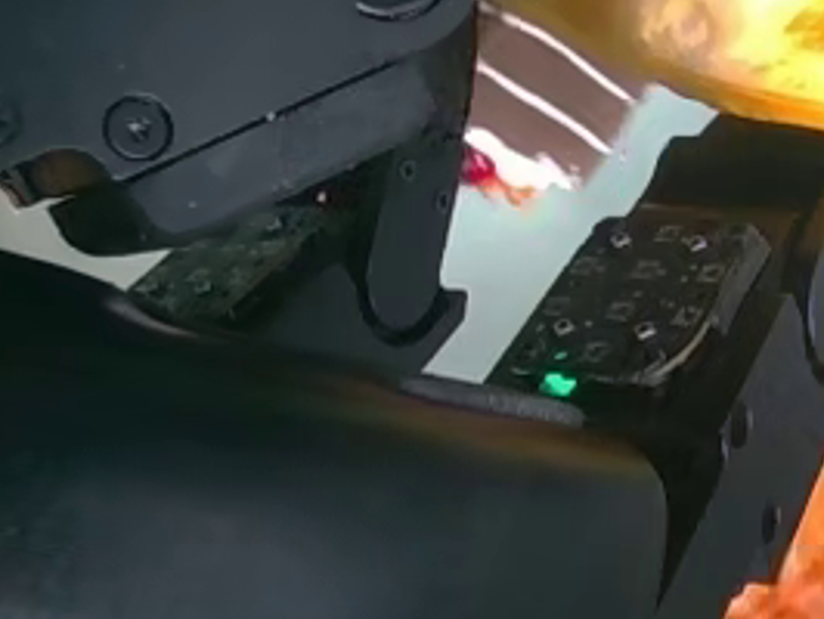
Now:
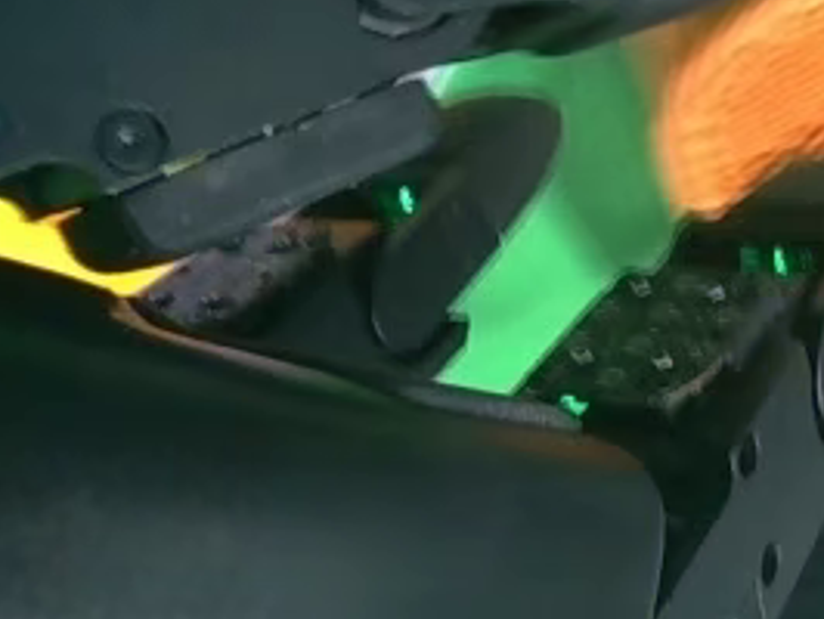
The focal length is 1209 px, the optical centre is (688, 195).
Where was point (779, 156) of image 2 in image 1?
out of view
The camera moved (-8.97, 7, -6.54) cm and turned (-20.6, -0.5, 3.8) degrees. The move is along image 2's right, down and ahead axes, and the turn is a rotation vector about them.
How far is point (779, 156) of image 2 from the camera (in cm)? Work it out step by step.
In image 1: out of view, so can't triangulate
Depth ≈ 48.3 cm
